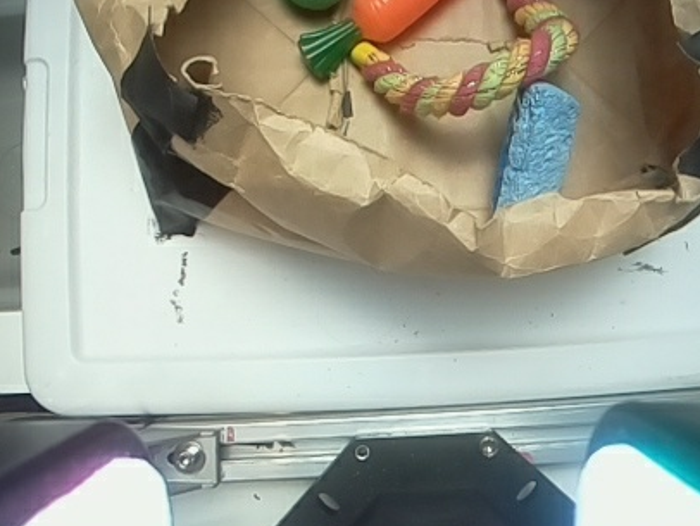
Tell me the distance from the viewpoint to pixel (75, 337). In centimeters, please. 29
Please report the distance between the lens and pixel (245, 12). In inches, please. 12
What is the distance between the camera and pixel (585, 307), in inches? 11
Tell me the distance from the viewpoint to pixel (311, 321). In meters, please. 0.28
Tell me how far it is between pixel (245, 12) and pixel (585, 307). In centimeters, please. 23
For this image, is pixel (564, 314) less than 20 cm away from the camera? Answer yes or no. no
